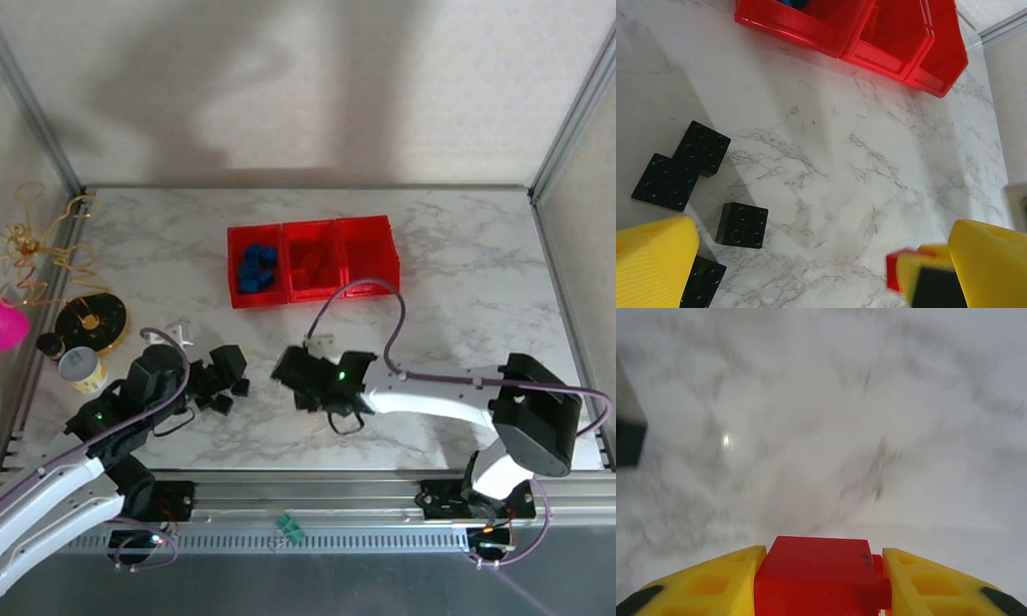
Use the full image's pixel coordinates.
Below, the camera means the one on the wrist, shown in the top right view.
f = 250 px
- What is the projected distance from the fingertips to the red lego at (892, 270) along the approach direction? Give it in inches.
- 2.9 inches
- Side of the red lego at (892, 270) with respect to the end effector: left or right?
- right
